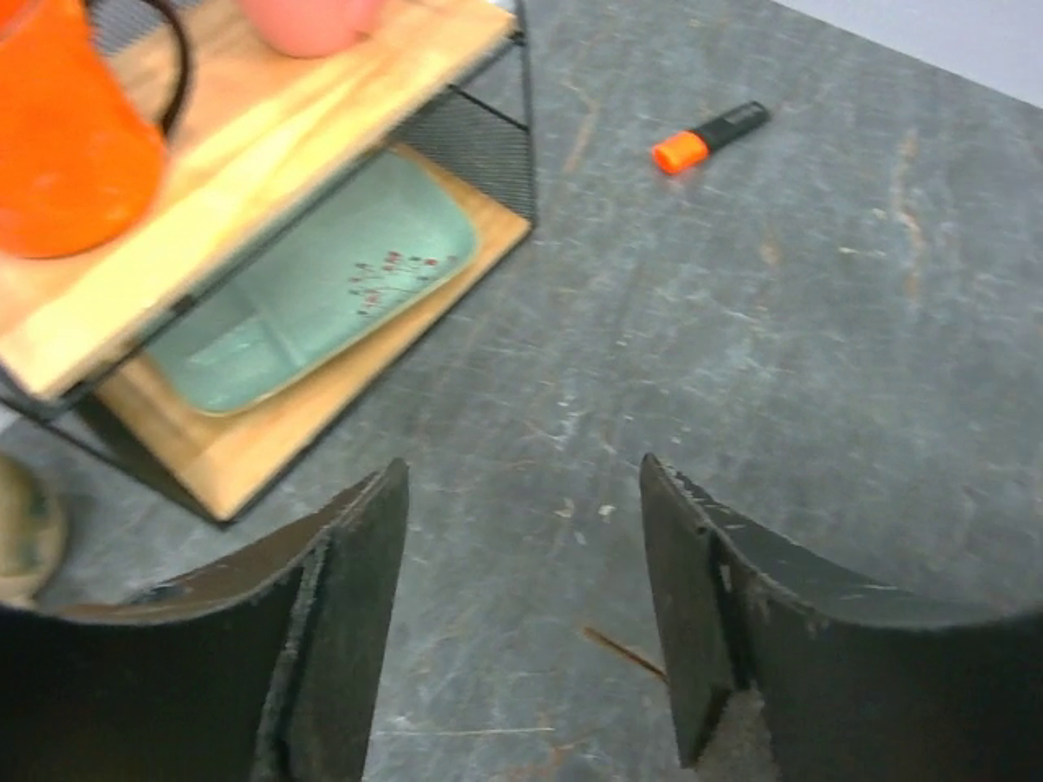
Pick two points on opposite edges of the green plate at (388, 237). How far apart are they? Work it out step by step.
Actual span ≈ 21.5 cm
Opposite edges: (188, 402), (443, 192)
Span in the image = √((443 − 188)² + (402 − 192)²) = 330 px
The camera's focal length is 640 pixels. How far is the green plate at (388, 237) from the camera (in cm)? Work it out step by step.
Distance = focal length × actual span ÷ span in the image = 640 × 21.5 ÷ 330 = 41.7 cm
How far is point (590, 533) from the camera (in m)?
0.378
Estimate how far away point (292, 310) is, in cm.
42.0
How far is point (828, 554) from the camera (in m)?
0.368
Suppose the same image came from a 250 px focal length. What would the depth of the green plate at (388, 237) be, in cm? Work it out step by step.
Distance = focal length × actual span ÷ span in the image = 250 × 21.5 ÷ 330 = 16.3 cm
